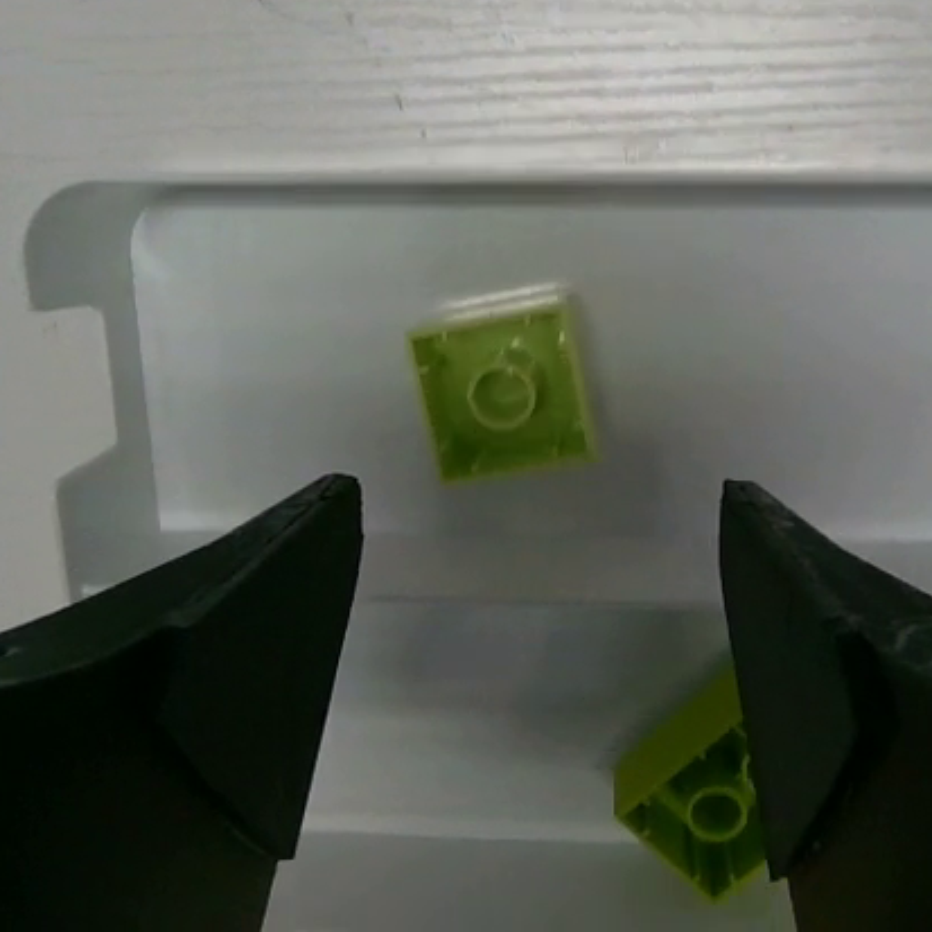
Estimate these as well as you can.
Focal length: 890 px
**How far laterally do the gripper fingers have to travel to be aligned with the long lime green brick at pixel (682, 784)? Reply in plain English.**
To line the gripper up with the long lime green brick at pixel (682, 784), it needs to move 3.0 cm right.

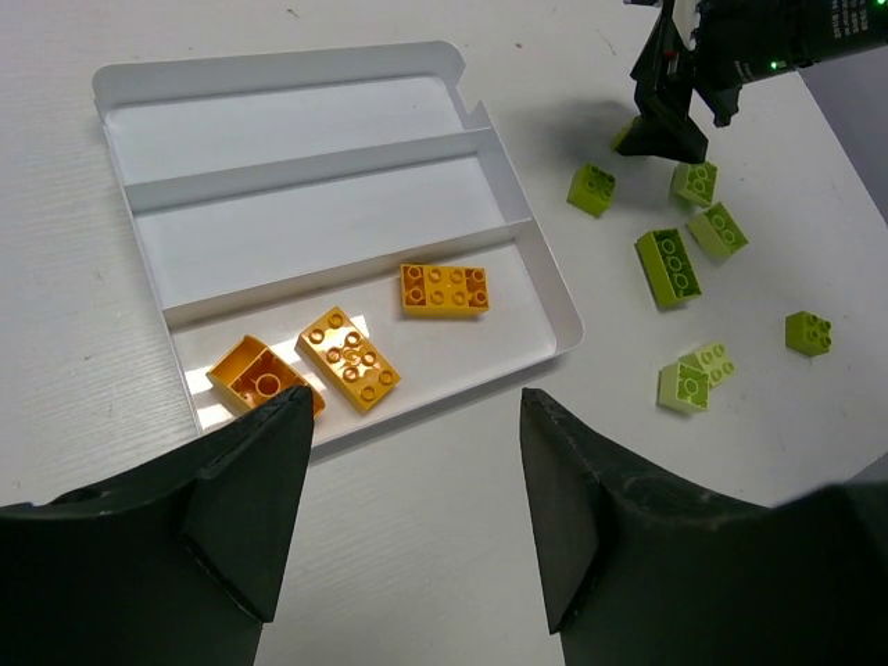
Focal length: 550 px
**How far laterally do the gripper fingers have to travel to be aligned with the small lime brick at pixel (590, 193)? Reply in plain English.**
To line the gripper up with the small lime brick at pixel (590, 193), it needs to move 13.5 cm right.

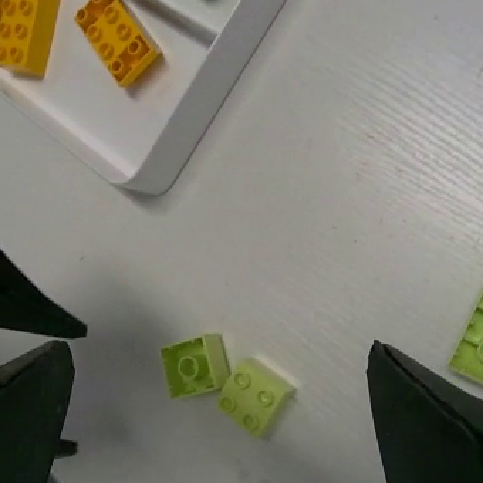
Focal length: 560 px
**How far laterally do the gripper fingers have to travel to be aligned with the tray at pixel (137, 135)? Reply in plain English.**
To line the gripper up with the tray at pixel (137, 135), it needs to move 6.4 cm left.

